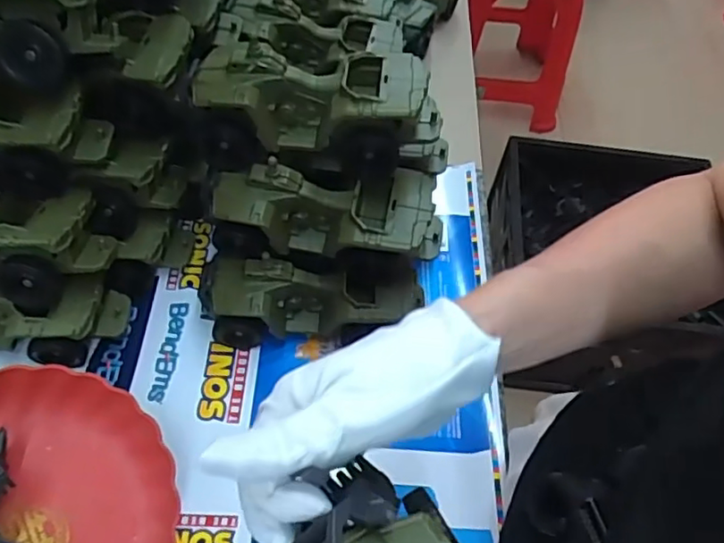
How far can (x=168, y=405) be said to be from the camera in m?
0.51

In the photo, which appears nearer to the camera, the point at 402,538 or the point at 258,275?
the point at 402,538

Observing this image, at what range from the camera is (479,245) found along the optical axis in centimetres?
61.9

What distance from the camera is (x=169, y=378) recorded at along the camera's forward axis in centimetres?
52.6

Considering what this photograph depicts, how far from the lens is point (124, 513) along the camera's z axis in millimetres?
463

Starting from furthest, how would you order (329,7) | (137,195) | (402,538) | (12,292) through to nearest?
(329,7), (137,195), (12,292), (402,538)

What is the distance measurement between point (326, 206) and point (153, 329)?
205mm

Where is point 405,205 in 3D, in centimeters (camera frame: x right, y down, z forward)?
(3.4, -5.2, 47.6)

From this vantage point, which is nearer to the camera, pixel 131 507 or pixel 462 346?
pixel 462 346

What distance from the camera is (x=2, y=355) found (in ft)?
1.72

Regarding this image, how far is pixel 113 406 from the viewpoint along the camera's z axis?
46.9cm

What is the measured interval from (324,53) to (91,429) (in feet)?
1.33

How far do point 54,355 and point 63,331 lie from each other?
39mm

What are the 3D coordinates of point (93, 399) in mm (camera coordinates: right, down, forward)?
(-211, 101, 474)

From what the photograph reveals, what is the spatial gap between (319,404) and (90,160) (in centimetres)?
31.9

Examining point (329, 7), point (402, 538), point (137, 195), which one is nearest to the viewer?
point (402, 538)

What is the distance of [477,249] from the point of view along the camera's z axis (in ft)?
2.02

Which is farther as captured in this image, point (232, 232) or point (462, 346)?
point (232, 232)

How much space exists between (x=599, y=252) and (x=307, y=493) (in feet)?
0.62

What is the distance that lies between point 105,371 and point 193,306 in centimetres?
9.4

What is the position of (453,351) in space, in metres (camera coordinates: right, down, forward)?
(0.040, 0.035, 0.265)

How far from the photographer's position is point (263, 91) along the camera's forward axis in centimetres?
45.1

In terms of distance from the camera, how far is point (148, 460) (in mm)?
474
